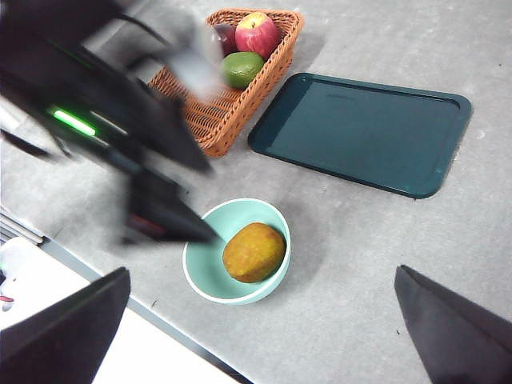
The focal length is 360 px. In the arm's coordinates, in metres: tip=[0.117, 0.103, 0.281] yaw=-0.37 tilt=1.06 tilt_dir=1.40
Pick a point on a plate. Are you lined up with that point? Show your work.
Plate: at (362, 133)
Going straight down, the gripper lands: below the picture
Error right in the picture: about 0.052 m
Error up in the picture: about 0.305 m
Picture right, in the arm's axes = (cos(yaw), sin(yaw)) = (cos(-0.37), sin(-0.37)) = (0.932, -0.362)
Picture up, in the arm's axes = (-sin(yaw), cos(yaw)) = (0.362, 0.932)
Move = error right * picture right + error up * picture up = 0.052 * (0.932, -0.362) + 0.305 * (0.362, 0.932) = (0.159, 0.265) m
New position = tip + move = (0.117, 0.103) + (0.159, 0.265) = (0.276, 0.368) m
Length of the move = sqrt(0.159^2 + 0.265^2) = 0.309 m
Lined up (within 0.02 m)? 0.309 >= 0.02, so no
